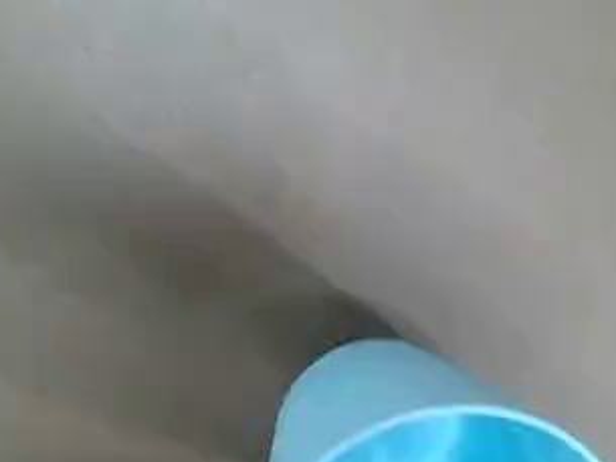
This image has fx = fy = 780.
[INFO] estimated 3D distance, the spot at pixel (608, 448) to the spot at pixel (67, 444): 16.6 cm
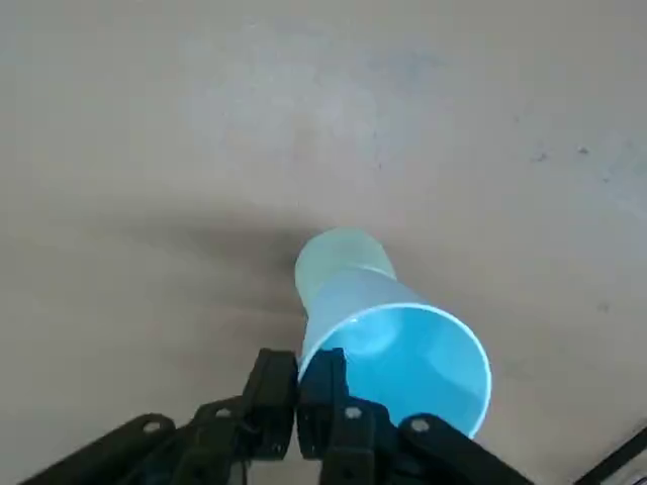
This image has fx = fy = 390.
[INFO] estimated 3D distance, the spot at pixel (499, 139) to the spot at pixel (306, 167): 14.8 cm
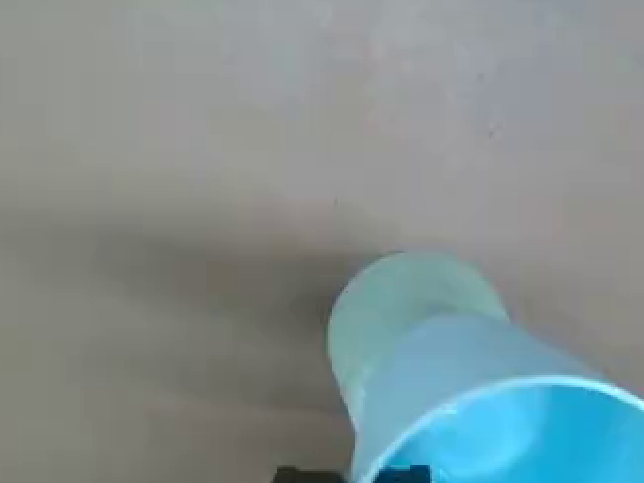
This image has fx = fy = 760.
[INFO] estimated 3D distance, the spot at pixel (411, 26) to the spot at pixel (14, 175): 16.3 cm
